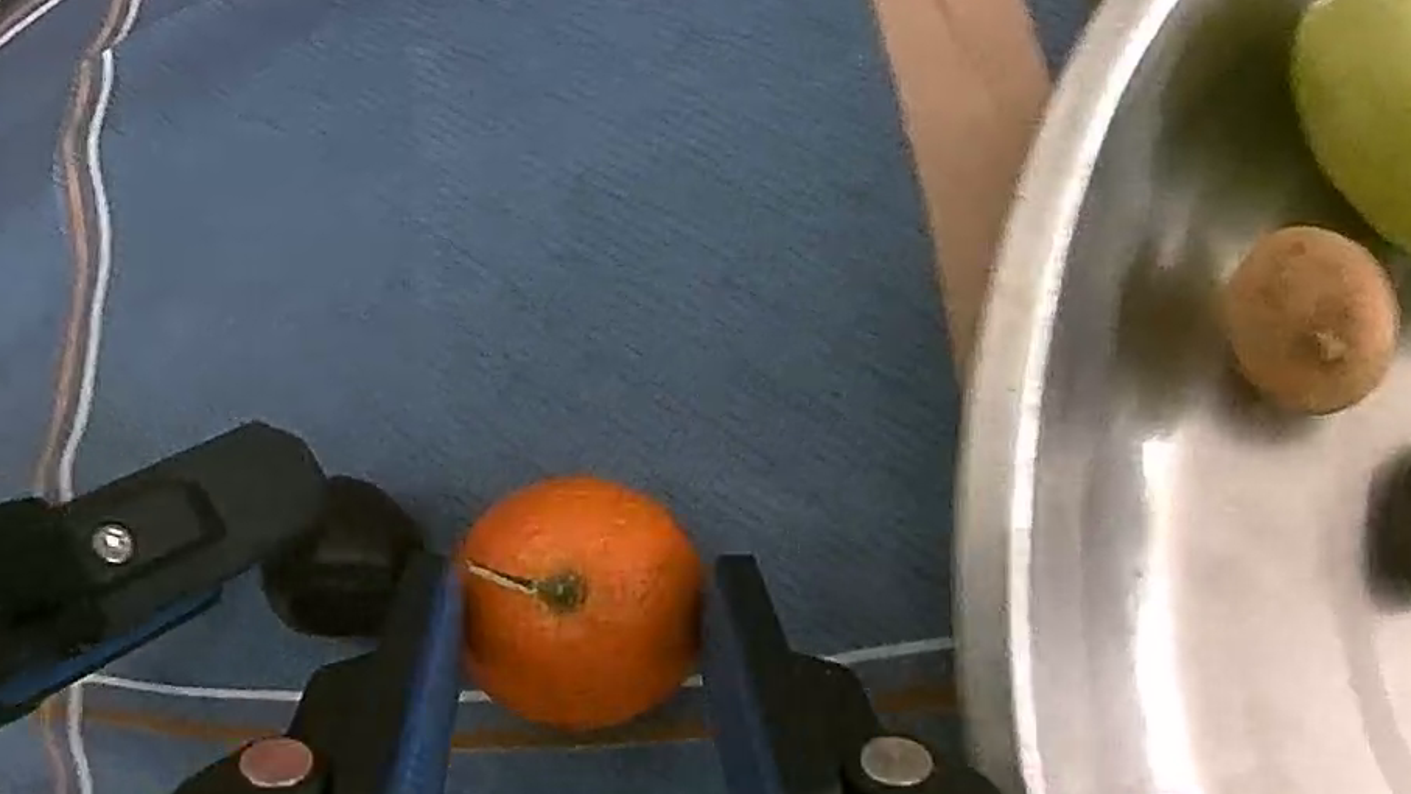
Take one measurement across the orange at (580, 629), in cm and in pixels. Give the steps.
Actual size ≈ 3.4 cm
Edges: (580, 477), (580, 729)
Apparent size = 729 − 477 = 252 px
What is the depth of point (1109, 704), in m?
0.098
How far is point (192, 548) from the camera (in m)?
0.113
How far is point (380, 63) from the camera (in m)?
0.192
